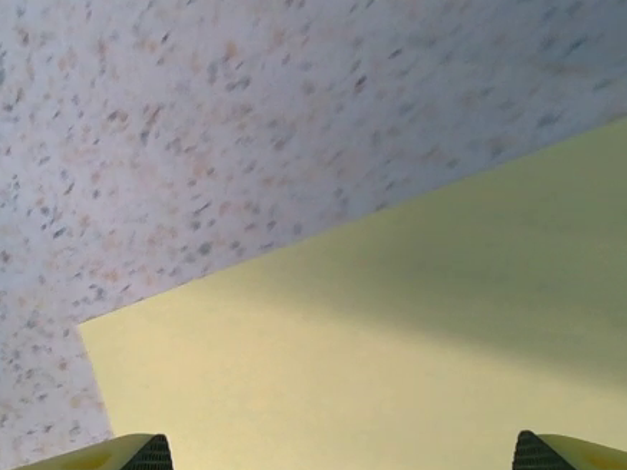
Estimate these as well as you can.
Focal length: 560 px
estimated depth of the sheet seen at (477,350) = 5.2 in.
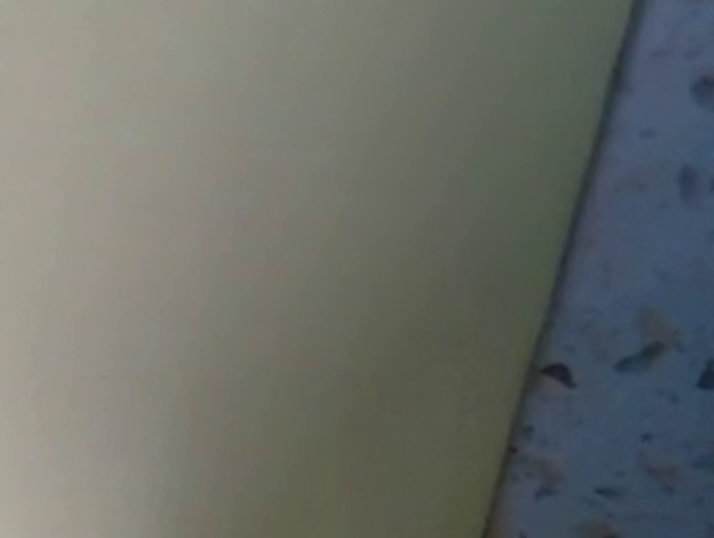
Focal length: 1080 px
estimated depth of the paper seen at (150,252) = 3.6 in.
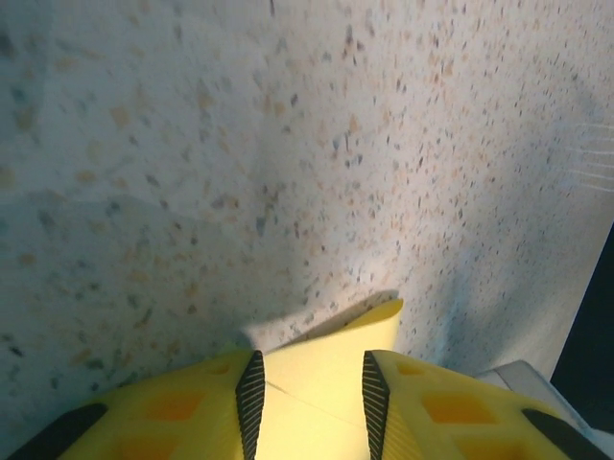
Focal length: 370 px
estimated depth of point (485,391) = 2.7 in.
